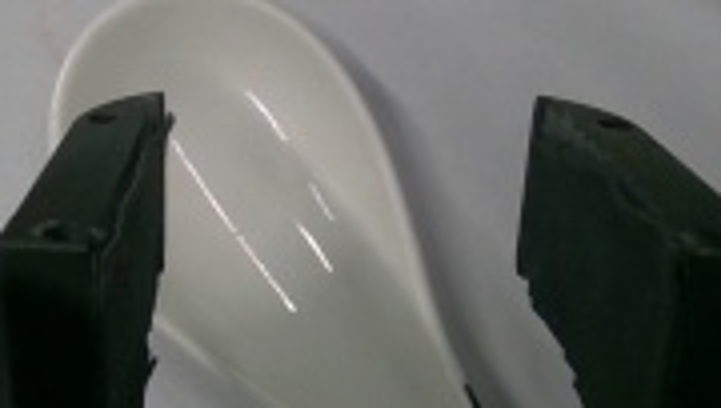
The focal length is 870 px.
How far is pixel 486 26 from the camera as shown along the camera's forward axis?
13.7cm

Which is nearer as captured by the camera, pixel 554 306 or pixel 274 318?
pixel 554 306

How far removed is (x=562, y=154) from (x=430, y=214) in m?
0.039

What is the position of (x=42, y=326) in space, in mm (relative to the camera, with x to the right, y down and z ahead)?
(-25, 10, 67)

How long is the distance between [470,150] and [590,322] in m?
0.049

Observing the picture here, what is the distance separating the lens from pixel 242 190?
0.119 meters

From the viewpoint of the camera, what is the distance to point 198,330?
0.411 feet

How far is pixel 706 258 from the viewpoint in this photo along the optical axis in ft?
0.229

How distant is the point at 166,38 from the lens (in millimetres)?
131

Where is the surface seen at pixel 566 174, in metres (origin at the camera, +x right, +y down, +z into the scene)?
(0.020, -0.003, 0.090)

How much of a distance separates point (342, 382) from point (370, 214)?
24mm

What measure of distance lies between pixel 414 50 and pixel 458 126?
15 mm

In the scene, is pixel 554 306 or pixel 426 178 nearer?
pixel 554 306

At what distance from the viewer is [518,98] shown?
5.22 inches

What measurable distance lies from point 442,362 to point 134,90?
0.194ft

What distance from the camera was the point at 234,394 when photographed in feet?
0.400

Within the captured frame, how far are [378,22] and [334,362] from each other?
5.4 cm

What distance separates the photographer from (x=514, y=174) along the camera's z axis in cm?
12.9

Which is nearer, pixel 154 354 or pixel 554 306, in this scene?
pixel 554 306

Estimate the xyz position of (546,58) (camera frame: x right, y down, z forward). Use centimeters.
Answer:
(2.8, -2.2, 13.4)

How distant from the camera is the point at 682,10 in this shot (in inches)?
5.32
